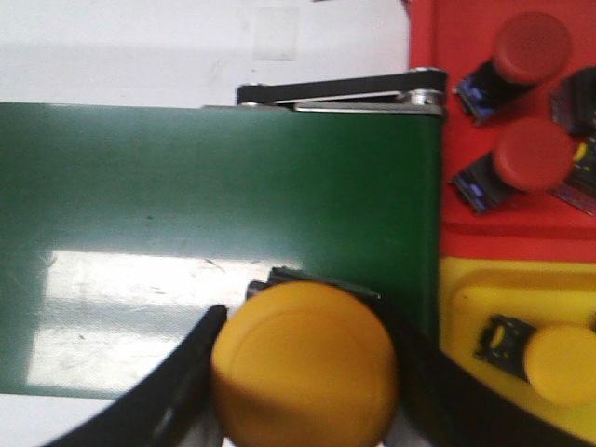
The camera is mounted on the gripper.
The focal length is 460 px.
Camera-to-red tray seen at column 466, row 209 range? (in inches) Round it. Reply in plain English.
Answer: The z-distance from the camera to the red tray seen at column 466, row 209 is 12 inches.
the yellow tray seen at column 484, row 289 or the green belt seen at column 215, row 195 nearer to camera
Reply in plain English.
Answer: Of the yellow tray seen at column 484, row 289 and the green belt seen at column 215, row 195, the one in front from the camera's view is the green belt.
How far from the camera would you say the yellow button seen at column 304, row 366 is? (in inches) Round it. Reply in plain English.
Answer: The z-distance from the camera to the yellow button seen at column 304, row 366 is 3 inches.
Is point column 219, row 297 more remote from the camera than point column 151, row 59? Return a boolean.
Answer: False
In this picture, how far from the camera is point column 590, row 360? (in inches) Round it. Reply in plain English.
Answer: The distance between the lens and point column 590, row 360 is 8 inches.
